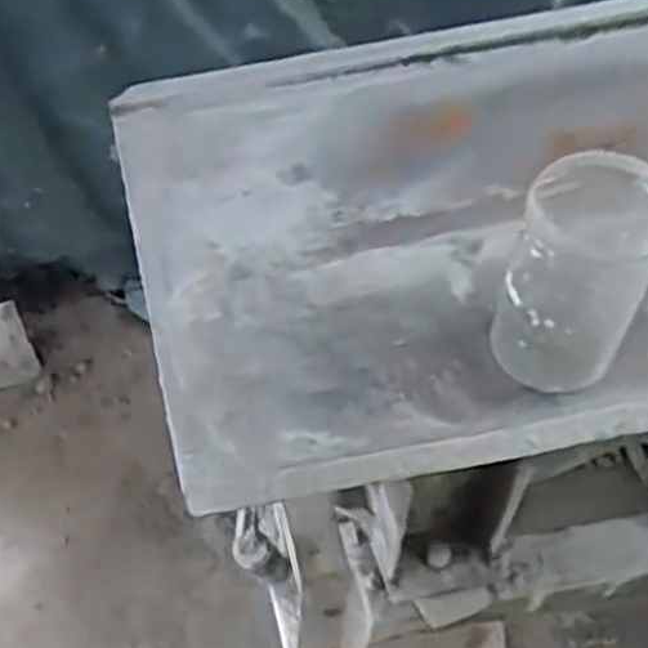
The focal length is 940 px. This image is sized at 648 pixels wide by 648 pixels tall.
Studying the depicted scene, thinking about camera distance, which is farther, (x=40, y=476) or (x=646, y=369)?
(x=40, y=476)

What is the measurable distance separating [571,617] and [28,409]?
105.7 centimetres

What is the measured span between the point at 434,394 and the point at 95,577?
1.032 m

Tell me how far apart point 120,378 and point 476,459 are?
121.7cm

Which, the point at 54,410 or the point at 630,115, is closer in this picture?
the point at 630,115

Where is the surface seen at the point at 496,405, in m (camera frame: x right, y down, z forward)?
(0.136, 0.066, 0.769)

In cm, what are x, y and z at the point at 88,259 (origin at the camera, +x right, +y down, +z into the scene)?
(-48.1, -13.2, 188.7)

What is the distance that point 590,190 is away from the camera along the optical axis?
0.715 meters

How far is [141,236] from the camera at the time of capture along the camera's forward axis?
87.4cm

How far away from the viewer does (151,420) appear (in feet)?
5.721

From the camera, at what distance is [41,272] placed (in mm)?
1919

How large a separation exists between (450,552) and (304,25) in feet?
3.580

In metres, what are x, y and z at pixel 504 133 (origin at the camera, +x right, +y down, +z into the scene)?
(0.179, -0.191, 1.008)

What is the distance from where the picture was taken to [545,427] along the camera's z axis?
0.736m

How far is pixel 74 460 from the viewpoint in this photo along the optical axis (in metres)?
1.720

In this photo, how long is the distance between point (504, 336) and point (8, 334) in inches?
47.00

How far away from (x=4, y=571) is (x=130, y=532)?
235 millimetres

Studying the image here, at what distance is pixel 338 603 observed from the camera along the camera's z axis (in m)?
0.990

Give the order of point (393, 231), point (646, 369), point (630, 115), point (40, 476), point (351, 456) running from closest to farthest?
point (351, 456), point (646, 369), point (393, 231), point (630, 115), point (40, 476)

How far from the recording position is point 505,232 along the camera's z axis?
2.914ft

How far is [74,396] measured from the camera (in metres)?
1.791

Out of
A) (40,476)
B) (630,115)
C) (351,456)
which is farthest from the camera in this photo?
(40,476)

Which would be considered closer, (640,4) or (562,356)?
(562,356)
